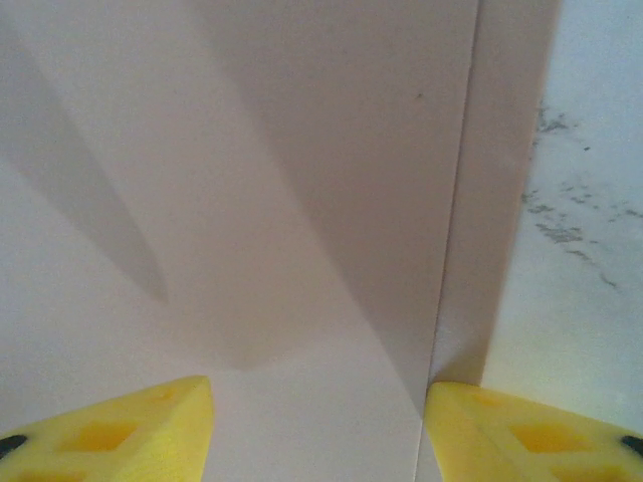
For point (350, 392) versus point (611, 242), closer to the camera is point (611, 242).
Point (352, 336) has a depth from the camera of 8.9 centimeters.
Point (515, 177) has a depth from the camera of 6.7 centimeters.
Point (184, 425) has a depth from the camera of 7.6 centimeters.
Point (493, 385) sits 8.4 centimeters from the camera.
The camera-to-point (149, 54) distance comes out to 7.5 centimeters.
